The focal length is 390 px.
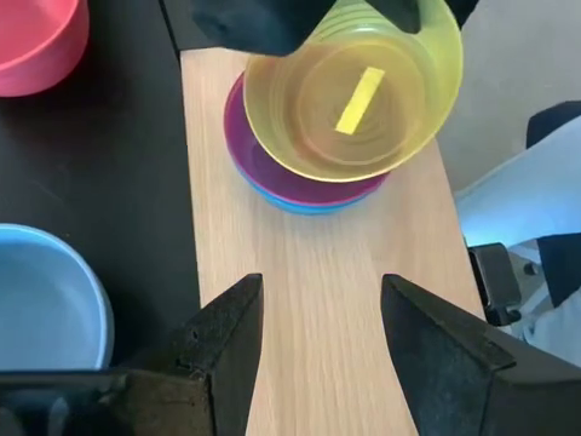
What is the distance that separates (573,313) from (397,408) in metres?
0.507

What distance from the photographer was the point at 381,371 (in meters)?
0.256

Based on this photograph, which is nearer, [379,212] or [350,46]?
[350,46]

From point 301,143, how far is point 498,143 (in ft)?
3.731

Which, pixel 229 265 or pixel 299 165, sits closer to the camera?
pixel 299 165

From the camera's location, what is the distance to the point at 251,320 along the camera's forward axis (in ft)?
0.271

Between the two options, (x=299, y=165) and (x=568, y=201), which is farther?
(x=568, y=201)

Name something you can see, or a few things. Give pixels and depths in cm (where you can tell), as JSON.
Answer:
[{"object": "magenta bowl", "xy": [247, 139]}, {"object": "shelf", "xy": [309, 291], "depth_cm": 27.2}, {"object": "cyan bowl", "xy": [303, 206], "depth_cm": 26.9}]

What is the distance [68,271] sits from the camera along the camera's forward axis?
28.1 cm

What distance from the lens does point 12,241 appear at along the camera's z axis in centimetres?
26.2

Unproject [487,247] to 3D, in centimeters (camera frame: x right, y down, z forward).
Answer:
(14.4, 2.2, 28.7)

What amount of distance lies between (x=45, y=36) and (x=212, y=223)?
0.254 meters

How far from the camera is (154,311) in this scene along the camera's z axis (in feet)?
1.000

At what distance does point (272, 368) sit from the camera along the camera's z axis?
25.6 cm

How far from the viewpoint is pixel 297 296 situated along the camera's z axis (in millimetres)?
270

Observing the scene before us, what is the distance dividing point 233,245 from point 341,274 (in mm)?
80

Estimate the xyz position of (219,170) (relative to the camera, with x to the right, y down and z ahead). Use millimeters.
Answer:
(-54, -36, 297)

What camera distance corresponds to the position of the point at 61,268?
0.920 feet
